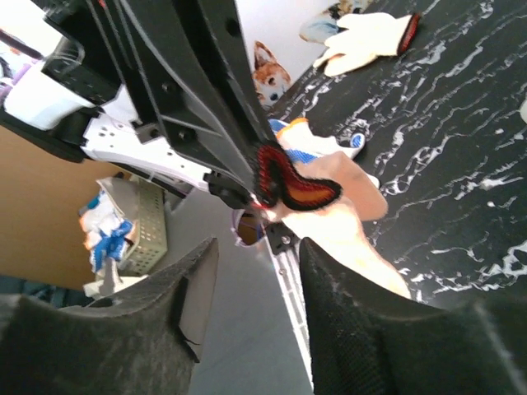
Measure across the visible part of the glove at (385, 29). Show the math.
Physical size ≈ 17.0 cm
Opposite edges: (327, 49), (418, 19)
Size in the image = √((418 − 327)² + (49 − 19)²) = 96 px
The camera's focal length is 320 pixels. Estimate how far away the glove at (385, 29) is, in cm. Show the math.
Depth = focal length × physical size ÷ size in the image = 320 × 17.0 ÷ 96 = 56.7 cm
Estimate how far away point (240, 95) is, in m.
0.154
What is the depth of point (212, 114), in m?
0.150
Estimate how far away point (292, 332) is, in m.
0.454
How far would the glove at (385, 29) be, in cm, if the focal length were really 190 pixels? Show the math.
Depth = focal length × physical size ÷ size in the image = 190 × 17.0 ÷ 96 = 33.6 cm
